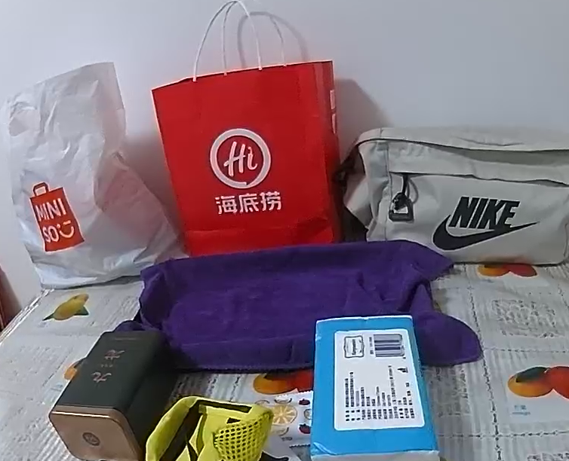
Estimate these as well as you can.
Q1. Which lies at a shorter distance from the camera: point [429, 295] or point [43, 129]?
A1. Point [429, 295]

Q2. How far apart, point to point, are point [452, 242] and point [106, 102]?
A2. Around 50.9 cm

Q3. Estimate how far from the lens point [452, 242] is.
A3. Around 59.1 cm

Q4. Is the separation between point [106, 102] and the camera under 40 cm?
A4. No

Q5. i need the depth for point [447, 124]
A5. Around 68.8 cm

